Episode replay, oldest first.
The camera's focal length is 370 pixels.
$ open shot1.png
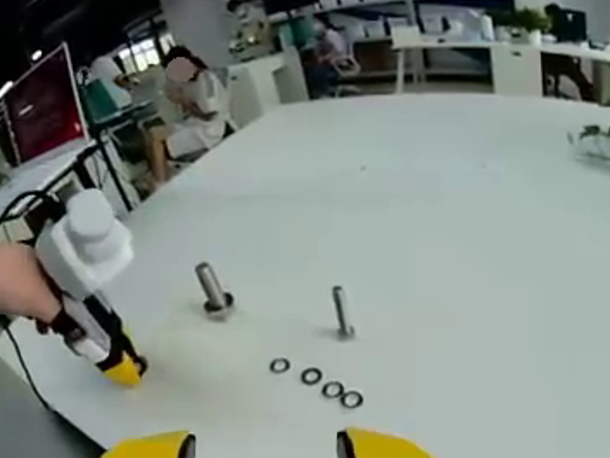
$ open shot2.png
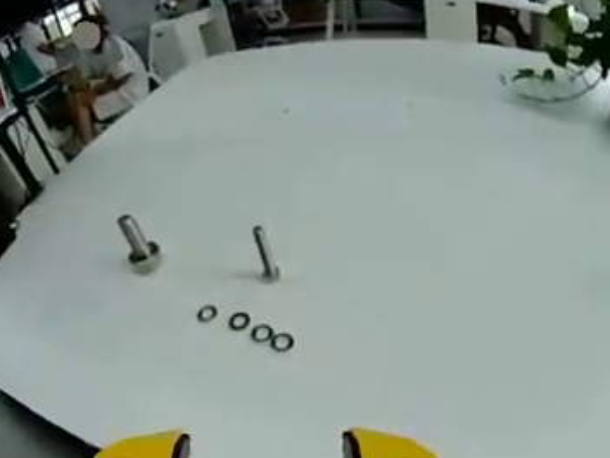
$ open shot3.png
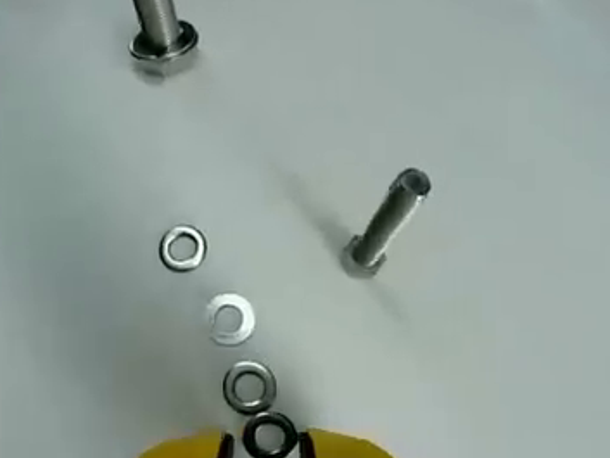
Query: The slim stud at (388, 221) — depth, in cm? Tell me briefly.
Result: Maybe 10.7 cm.
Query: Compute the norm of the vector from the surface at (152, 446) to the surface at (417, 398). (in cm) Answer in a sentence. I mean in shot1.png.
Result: The distance is about 24.4 cm.
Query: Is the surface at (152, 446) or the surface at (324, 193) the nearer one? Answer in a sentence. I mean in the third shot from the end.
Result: The surface at (152, 446) sits closer.
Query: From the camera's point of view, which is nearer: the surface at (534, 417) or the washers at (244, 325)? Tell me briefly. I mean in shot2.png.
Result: the surface at (534, 417)
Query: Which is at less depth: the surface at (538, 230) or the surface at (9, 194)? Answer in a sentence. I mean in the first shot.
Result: I'd say the surface at (538, 230).
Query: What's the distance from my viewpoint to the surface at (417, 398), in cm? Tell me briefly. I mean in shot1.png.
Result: Looks like 26.8 cm.
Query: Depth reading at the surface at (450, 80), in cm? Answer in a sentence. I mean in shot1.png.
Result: I'd say 441.9 cm.
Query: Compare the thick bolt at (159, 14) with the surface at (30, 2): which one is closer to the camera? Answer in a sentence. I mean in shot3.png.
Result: The thick bolt at (159, 14) is in front.
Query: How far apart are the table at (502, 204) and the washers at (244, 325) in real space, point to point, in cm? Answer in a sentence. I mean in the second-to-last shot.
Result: They're about 31.4 cm apart.
